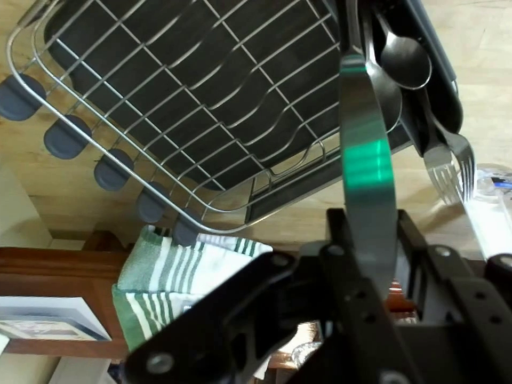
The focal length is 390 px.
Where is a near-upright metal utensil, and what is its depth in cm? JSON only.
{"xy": [365, 147], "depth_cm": 15.4}
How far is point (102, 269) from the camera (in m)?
0.558
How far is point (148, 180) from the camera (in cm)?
52.7
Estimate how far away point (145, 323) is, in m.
0.602
